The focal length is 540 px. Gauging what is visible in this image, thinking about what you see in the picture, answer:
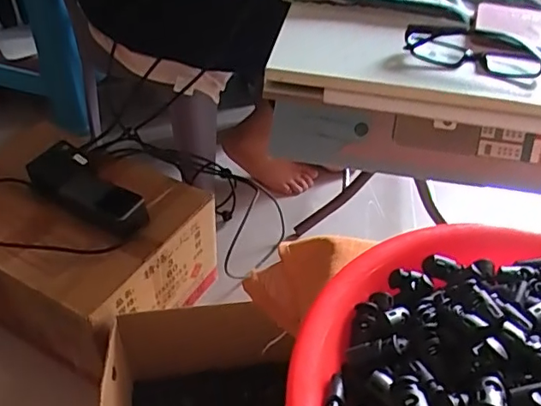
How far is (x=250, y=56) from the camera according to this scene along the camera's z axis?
0.93m

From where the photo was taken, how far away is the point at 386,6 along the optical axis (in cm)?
62.1

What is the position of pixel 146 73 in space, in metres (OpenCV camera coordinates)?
(-0.212, -0.222, 0.941)

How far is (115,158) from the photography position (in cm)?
92.5

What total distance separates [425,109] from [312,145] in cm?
15.4

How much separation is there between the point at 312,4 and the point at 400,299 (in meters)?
0.42

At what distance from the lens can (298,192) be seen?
1.19 m

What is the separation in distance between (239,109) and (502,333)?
1.20m

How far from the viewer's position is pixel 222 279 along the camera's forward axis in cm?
96.8

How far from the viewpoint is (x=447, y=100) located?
504 mm

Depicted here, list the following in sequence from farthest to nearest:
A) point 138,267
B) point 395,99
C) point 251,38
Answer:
point 251,38 → point 138,267 → point 395,99

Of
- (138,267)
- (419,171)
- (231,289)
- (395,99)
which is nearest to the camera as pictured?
(395,99)

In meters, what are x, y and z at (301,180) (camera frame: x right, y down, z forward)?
(0.068, -0.049, 1.195)

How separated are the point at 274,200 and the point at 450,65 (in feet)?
2.17

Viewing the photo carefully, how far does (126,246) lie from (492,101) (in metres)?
0.51

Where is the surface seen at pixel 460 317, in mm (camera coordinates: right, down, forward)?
(98, 59, 281)

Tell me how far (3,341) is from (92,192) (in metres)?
0.56

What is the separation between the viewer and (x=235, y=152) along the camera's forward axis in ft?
3.92

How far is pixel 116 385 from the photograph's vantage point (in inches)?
26.75

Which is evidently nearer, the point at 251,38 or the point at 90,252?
the point at 90,252

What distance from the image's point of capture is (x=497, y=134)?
0.61m

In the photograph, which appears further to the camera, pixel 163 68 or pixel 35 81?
pixel 35 81

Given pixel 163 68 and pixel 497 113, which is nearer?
pixel 497 113
